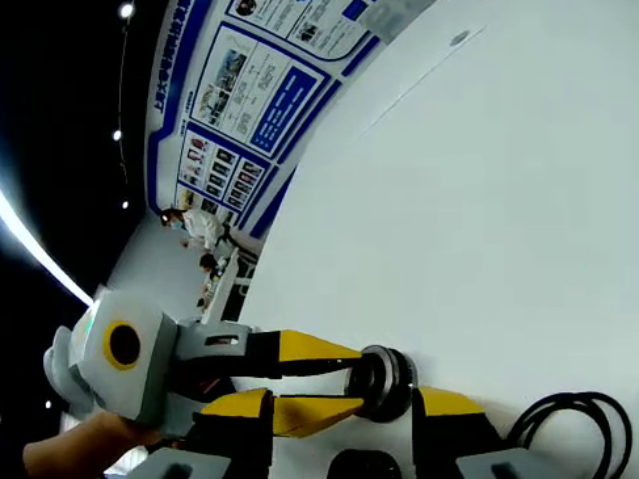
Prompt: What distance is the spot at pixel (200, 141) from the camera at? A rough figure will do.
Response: 274 cm

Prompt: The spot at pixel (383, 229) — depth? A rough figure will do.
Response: 24 cm

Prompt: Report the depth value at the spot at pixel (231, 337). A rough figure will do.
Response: 16 cm

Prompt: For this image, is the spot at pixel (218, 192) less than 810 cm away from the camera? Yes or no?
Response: Yes

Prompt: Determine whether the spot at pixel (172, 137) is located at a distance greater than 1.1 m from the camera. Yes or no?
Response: Yes

